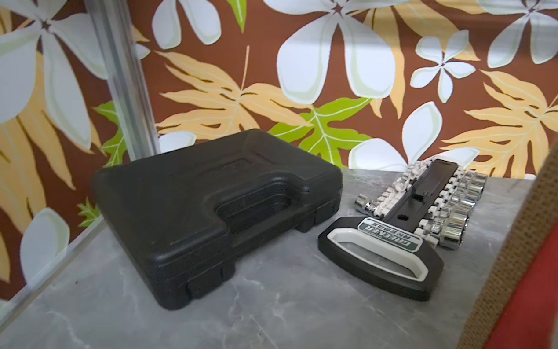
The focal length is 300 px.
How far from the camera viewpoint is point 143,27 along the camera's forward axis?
0.491 metres

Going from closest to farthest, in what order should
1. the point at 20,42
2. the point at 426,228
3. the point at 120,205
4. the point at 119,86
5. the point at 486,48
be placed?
the point at 120,205, the point at 426,228, the point at 20,42, the point at 486,48, the point at 119,86

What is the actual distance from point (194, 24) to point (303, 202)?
1.033 feet

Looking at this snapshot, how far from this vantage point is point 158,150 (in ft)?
1.871

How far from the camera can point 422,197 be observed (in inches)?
15.07

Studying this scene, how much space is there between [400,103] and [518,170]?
0.257 meters

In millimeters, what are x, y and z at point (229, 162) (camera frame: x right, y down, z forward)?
(-57, -12, 370)

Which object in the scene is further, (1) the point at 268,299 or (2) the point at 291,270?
(2) the point at 291,270

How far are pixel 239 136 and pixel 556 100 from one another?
1.662 feet

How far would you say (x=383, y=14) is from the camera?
43.0 centimetres

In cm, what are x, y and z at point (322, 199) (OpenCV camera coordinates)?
(5.3, 2.8, 34.0)

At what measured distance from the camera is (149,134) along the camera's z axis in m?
0.548

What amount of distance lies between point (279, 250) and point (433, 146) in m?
0.344

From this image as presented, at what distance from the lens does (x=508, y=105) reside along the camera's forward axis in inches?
17.73

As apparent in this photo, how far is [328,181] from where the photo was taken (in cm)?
34.1

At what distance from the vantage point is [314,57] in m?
0.469

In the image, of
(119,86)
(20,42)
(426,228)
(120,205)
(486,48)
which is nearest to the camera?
(120,205)

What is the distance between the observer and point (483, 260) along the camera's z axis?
0.985ft

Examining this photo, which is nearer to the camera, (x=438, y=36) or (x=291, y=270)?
(x=291, y=270)

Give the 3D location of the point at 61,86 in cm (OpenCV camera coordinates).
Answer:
(-25.9, -9.6, 41.1)

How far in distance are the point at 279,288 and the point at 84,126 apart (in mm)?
348

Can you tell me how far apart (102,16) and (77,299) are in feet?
1.161

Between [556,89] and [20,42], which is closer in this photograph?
[20,42]
